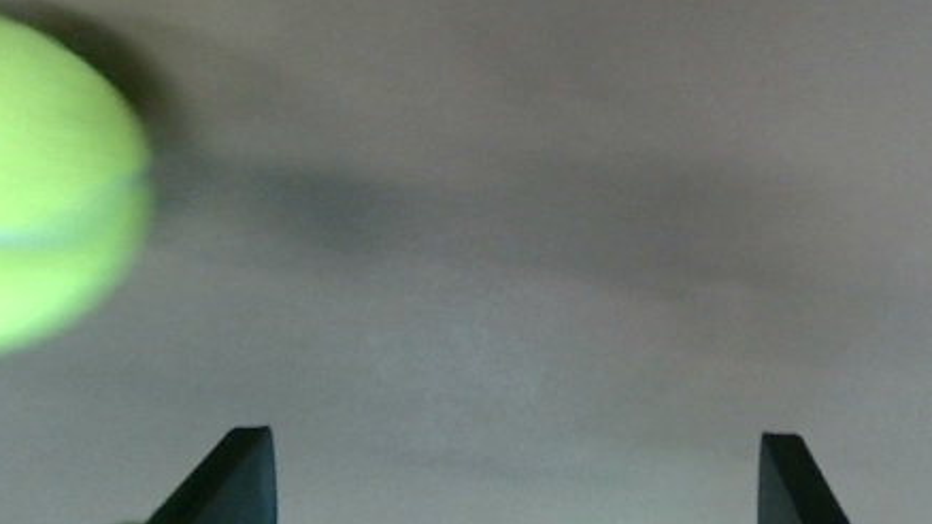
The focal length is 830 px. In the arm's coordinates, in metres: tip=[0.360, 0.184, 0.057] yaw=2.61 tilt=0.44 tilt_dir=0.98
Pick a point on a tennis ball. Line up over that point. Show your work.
Tennis ball: at (24, 203)
Where the gripper would land: (542, 250)
Error right in the image ≈ -0.101 m
Error up in the image ≈ 0.043 m
Image right, in the arm's axes = (cos(yaw), sin(yaw)) = (cos(2.61), sin(2.61)) = (-0.862, 0.507)
Image up, in the arm's axes = (-sin(yaw), cos(yaw)) = (-0.507, -0.862)
Move = error right × image right + error up × image up = -0.101 × (-0.862, 0.507) + 0.043 × (-0.507, -0.862) = (0.065, -0.088) m
New position = tip + move = (0.360, 0.184) + (0.065, -0.088) = (0.425, 0.096) m
Length of the move = √(0.065² + (-0.088)²) = 0.109 m
Lined up already (within 0.02 m)? 0.109 ≥ 0.02, so no
